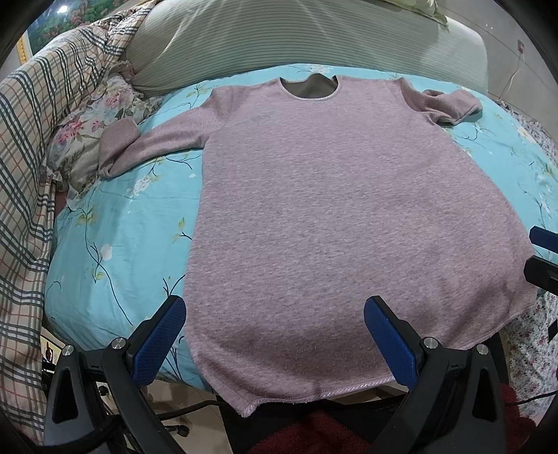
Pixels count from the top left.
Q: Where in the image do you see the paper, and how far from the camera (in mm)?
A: I can't spot any paper.
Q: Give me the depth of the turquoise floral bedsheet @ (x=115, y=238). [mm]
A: Depth: 267 millimetres.
